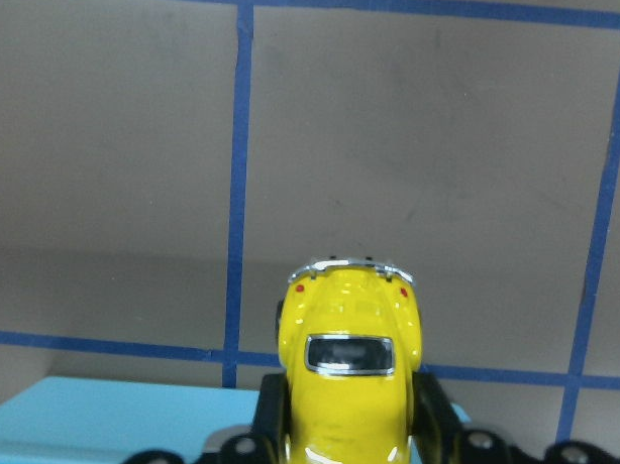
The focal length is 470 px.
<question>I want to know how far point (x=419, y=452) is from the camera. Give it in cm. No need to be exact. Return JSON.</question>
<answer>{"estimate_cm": 13}</answer>
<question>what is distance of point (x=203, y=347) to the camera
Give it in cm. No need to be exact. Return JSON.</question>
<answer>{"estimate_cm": 33}</answer>
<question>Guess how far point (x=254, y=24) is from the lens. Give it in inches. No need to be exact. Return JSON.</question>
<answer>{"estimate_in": 11}</answer>
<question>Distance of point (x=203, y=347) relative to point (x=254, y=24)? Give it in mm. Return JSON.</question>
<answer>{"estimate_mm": 218}</answer>
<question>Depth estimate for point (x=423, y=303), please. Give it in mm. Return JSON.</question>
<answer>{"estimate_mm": 317}</answer>
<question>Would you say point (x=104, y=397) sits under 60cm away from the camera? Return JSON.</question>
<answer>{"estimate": true}</answer>
